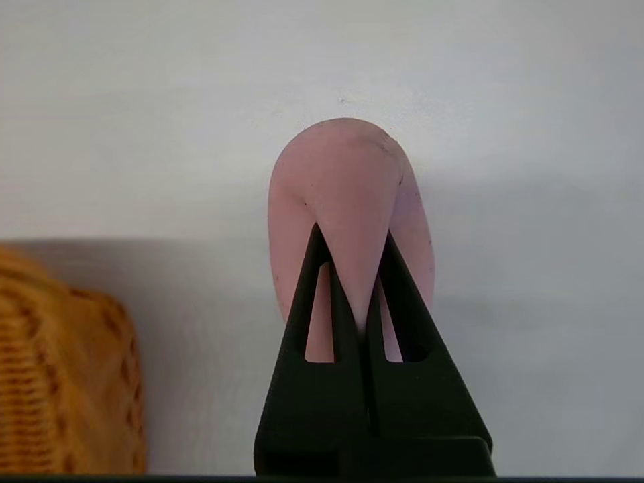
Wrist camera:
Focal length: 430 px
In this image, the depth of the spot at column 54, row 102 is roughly 9.0 in.
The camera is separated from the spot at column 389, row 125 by 8.5 in.
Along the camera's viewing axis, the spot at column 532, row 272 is 8.6 in out.
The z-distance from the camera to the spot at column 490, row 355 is 8.9 in.
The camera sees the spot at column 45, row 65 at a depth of 8.9 in.
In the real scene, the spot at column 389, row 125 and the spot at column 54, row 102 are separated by 7.1 in, point to point.
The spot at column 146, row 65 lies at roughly 8.8 in from the camera.
